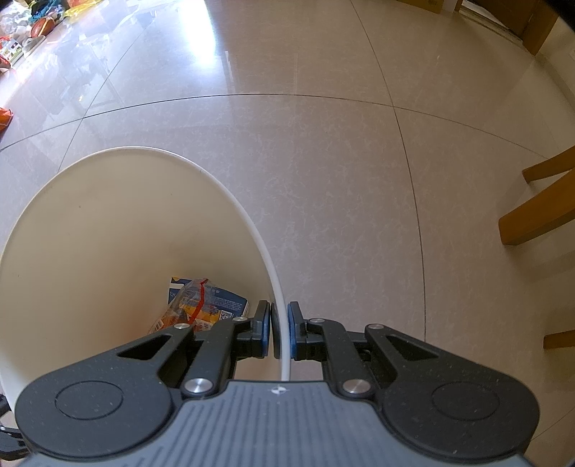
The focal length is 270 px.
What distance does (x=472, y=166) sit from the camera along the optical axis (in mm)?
429

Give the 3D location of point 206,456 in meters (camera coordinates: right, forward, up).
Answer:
(-0.015, 0.036, -0.038)

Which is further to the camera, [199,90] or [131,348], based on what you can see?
[199,90]

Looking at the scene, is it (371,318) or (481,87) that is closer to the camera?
(371,318)

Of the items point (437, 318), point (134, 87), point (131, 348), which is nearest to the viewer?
point (131, 348)

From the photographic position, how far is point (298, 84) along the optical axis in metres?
0.468

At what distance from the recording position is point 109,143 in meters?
0.430

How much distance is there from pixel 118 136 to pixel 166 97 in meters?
0.131

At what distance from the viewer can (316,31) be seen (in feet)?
1.762

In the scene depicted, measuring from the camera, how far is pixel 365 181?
1.351 ft

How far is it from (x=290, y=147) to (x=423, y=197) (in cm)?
24.1

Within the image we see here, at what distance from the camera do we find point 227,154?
0.418 metres

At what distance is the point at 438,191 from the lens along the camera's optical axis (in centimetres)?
41.2

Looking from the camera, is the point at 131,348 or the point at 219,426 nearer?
the point at 219,426

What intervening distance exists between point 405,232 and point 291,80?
1.224 feet

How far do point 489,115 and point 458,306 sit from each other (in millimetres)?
504

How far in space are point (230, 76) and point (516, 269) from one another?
70.1 cm

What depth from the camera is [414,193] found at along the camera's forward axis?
409 millimetres

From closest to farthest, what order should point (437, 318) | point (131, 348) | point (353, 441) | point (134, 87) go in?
point (353, 441), point (131, 348), point (437, 318), point (134, 87)

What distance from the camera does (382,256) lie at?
1.253 ft

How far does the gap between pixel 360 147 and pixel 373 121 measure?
0.245ft

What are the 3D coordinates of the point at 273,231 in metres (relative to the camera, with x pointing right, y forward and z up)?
(-0.024, 0.385, 0.024)

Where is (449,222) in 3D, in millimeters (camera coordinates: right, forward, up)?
(271, 398, 43)
